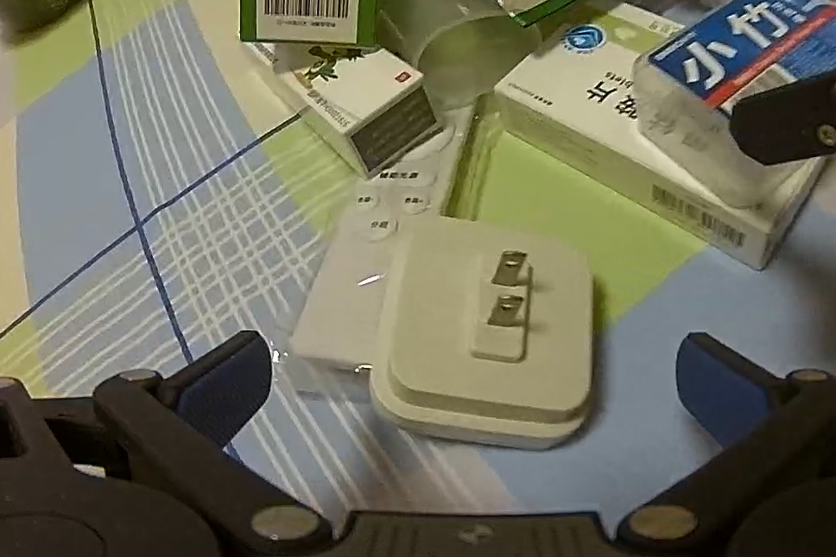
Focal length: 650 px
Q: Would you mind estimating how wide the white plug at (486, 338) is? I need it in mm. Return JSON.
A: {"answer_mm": 58}
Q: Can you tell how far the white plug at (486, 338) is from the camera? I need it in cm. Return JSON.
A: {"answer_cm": 16.8}
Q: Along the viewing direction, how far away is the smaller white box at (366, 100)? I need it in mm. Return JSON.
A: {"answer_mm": 236}
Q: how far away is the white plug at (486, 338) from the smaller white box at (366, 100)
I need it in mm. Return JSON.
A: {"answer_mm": 108}
